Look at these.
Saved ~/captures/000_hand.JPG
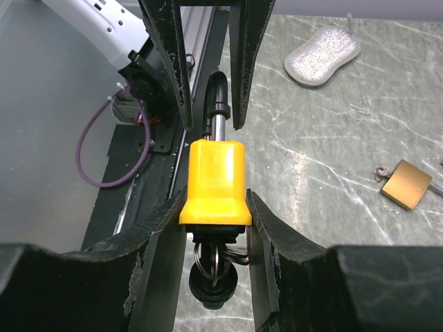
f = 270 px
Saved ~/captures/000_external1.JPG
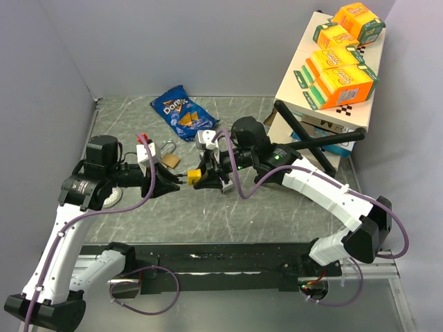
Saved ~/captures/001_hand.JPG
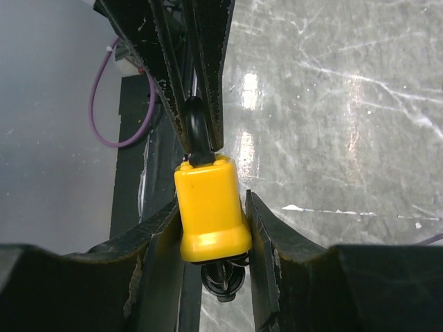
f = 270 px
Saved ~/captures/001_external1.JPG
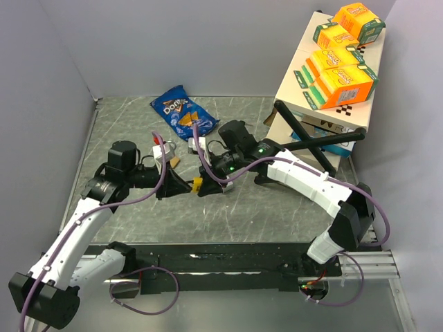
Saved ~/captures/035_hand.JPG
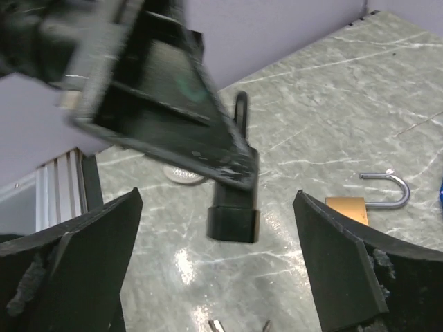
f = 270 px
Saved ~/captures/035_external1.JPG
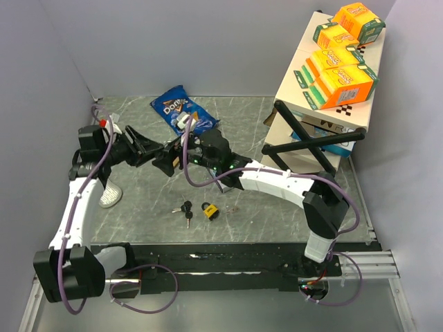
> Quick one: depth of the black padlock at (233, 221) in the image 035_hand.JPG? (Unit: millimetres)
127 mm
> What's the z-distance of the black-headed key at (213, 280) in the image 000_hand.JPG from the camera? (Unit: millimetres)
114 mm
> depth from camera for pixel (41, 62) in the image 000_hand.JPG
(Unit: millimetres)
580 mm
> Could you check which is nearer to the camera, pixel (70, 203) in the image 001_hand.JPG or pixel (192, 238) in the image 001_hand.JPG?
Pixel (192, 238) in the image 001_hand.JPG
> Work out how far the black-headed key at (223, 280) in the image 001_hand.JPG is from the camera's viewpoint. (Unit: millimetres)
119 mm
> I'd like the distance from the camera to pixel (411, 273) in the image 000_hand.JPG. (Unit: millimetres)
31 mm
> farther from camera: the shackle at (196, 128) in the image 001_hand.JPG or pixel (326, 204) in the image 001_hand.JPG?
Pixel (326, 204) in the image 001_hand.JPG
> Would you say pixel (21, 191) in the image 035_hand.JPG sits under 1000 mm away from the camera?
Yes
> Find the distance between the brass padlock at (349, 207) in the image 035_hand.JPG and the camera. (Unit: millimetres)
364 mm
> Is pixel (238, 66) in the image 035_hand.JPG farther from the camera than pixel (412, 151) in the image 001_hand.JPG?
Yes
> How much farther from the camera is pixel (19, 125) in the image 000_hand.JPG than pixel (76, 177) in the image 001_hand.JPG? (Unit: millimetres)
69 mm
